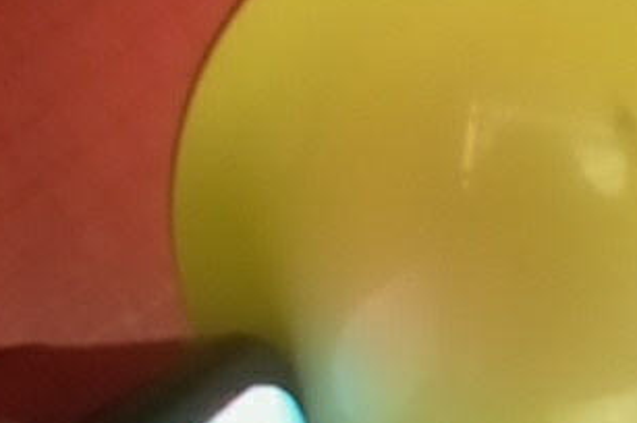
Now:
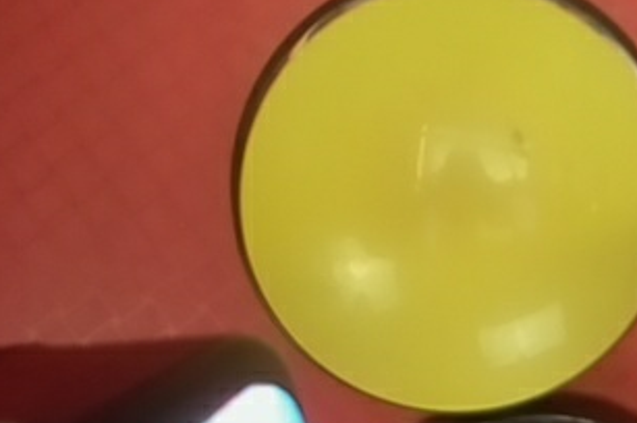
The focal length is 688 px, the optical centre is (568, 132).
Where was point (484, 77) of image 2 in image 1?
[566, 16]
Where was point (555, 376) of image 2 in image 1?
out of view
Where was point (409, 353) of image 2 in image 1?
out of view
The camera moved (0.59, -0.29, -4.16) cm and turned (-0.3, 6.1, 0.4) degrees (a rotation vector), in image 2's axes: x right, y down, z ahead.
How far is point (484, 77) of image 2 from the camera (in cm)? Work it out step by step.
Same point in image 1: (566, 16)
Lens distortion: small
Without the rotation = (566, 16) rotated by (0.3, -6.1, -0.4) degrees = (492, 12)
Shift in y = 12 - 77 = -65 px
Pixels from centre = 12 - 132 = -120 px
Depth = (focal length * move down - pixels from centre * move ahead) / shift = (688 * (-0.29) - (-120) * (-4.16)) / (-65) = (-199.52 - 499.2) / (-65) = -698.72 / (-65) = 10.7 cm
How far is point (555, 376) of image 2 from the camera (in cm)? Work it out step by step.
Same point in image 1: out of view, so can't triangulate
Depth ≈ 11.2 cm
